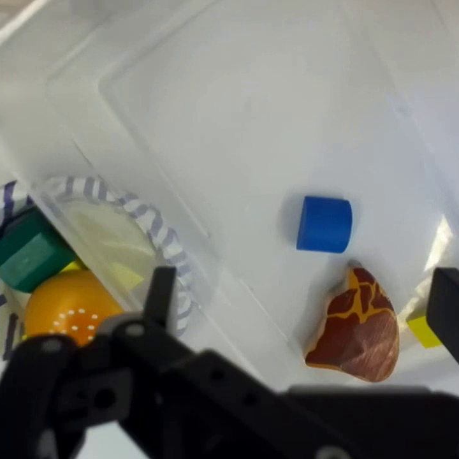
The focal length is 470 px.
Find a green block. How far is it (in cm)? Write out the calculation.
Position in the image: (35, 252)
Edges: (5, 226), (47, 279)
Size in pixels = √((47 − 5)² + (279 − 226)²) = 68 px
Real size ≈ 4.1 cm
Depth = focal length × real size ÷ size in pixels = 470 × 4.1 ÷ 68 = 28.3 cm
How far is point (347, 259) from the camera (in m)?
0.323
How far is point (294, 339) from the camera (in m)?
0.344
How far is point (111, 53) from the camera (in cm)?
27.2
